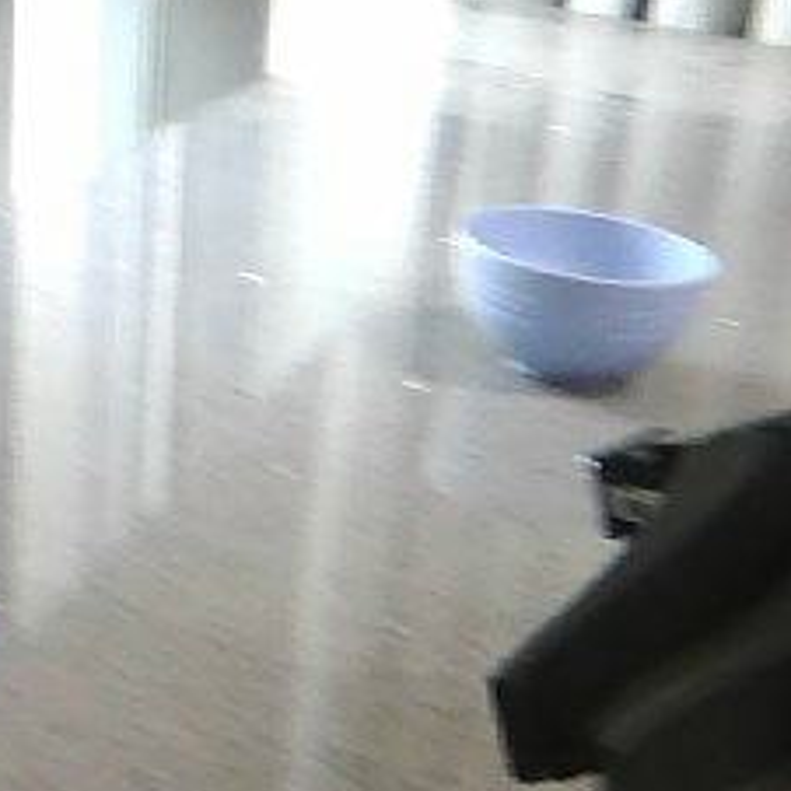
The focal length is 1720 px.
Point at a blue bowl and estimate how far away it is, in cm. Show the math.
Pixel: (582, 295)
Edge pixels: (457, 266), (688, 324)
Size in pixels = √((688 - 457)² + (324 - 266)²) = 238 px
Physical size ≈ 12.9 cm
Distance from the camera = focal length × physical size / size in pixels = 1720 × 12.9 / 238 = 93.2 cm
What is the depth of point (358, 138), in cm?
142.5
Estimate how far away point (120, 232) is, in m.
1.107
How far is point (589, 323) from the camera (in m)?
0.912
